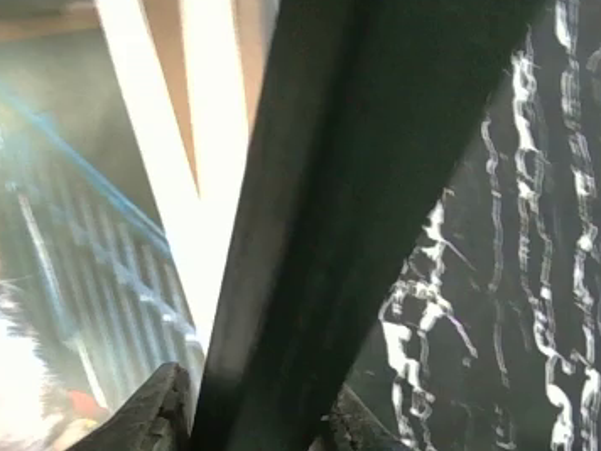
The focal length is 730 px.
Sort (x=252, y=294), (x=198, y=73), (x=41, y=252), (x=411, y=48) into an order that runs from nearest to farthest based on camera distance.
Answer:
(x=411, y=48) < (x=252, y=294) < (x=41, y=252) < (x=198, y=73)

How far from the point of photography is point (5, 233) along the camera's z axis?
24.3 centimetres

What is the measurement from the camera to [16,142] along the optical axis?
0.807ft

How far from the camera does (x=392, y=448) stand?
97mm

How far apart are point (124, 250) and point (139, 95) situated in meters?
0.059

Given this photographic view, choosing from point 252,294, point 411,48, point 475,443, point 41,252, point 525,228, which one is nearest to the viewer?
point 411,48

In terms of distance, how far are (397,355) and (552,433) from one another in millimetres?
168

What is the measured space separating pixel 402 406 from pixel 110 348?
17.5 cm

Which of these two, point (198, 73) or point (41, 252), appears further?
point (198, 73)

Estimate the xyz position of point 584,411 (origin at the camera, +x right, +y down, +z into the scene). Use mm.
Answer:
(197, 129, 505)

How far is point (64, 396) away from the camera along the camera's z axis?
10.06 inches

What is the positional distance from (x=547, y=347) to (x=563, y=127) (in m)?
0.140

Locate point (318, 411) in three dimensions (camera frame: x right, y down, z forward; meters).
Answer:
(0.002, 0.026, 0.101)

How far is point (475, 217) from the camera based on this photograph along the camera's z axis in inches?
16.49

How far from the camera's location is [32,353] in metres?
0.248

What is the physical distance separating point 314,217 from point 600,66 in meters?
0.492

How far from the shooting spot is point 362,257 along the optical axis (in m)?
0.076

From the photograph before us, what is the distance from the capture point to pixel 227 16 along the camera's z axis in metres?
0.305

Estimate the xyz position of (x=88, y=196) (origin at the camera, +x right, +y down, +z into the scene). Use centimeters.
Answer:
(-7.7, -1.0, 26.3)

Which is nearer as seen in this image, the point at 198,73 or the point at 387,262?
the point at 387,262

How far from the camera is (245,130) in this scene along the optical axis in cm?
31.0

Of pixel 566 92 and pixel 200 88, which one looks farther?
pixel 566 92

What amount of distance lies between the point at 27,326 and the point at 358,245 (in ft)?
0.664
